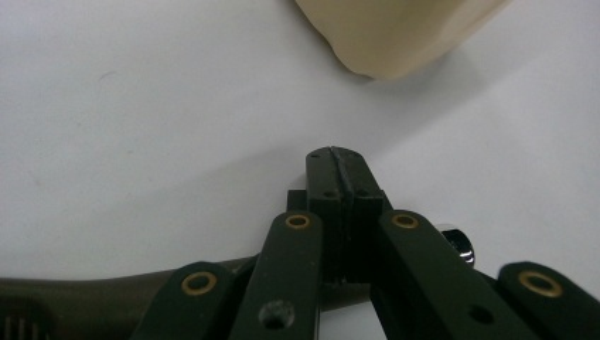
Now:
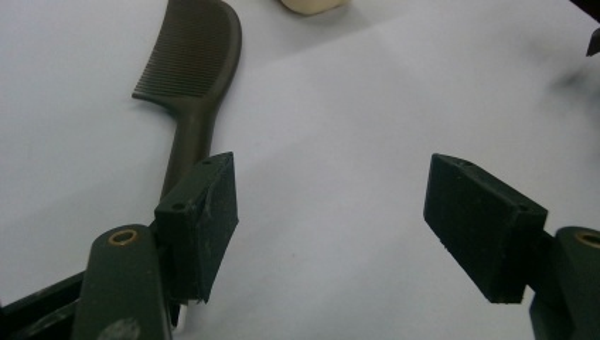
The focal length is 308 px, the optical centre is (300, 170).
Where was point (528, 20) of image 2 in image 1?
out of view
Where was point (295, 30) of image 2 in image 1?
[352, 110]
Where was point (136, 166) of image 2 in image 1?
out of view
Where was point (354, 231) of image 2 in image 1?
out of view
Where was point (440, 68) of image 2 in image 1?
[595, 167]
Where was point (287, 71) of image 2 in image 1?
hidden
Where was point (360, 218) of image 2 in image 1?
out of view
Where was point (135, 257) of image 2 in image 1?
on the gripper
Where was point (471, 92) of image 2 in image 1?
out of view
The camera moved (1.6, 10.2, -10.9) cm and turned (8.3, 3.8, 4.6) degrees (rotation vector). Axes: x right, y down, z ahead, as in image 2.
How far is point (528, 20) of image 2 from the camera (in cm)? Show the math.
Match in image 1: out of view, so can't triangulate
Depth ≈ 37.9 cm
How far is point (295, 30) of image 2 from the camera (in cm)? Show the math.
Match in image 1: (352, 110)
Lens distortion: small
Without the rotation = (352, 110) rotated by (-8.3, -3.8, -4.6) degrees = (327, 153)
Shift in y = 153 - 30 = 123 px
Pixels from centre = 153 - 170 = -17 px
Depth = (focal length · move down - pixels from centre · move ahead) / shift = (308 · 10.2 - (-17) · (-10.9)) / 123 = (3141.6 - 185.3) / 123 = 2956.3 / 123 = 24.0 cm
